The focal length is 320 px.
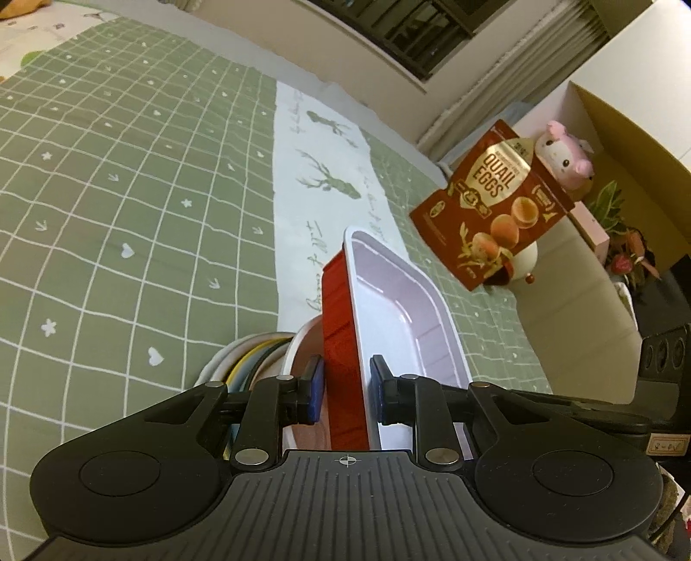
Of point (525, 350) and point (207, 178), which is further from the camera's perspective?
point (525, 350)

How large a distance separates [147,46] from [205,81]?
194 mm

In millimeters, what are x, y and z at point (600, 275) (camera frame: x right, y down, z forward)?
(775, -30, 755)

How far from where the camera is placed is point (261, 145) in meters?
0.523

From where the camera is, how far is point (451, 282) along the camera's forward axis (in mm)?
707

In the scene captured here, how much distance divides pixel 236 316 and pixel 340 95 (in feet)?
3.530

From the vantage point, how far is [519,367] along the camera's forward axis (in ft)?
2.338

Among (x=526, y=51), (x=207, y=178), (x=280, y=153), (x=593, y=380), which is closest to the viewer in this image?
(x=207, y=178)

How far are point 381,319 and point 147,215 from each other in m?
0.263

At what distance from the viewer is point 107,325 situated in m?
0.208

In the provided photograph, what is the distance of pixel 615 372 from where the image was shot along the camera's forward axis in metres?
0.621

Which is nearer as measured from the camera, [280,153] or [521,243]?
[280,153]

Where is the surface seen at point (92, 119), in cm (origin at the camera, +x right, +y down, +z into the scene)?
(-34.2, -22.4, 29.1)

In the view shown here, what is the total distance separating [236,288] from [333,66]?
1.986 meters

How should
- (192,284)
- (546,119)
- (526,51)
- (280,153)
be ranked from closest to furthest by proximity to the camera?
(192,284), (280,153), (546,119), (526,51)

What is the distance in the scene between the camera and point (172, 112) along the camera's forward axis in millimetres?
413

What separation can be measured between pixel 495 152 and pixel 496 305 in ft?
1.338

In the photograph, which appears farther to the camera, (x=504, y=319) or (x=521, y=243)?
(x=504, y=319)

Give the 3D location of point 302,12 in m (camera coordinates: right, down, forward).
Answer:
(-0.258, -1.652, 1.419)

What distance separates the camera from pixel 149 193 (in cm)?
30.7

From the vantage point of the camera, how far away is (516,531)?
36mm

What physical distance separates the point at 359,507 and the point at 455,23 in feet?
8.067

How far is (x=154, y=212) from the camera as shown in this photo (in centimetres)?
29.8
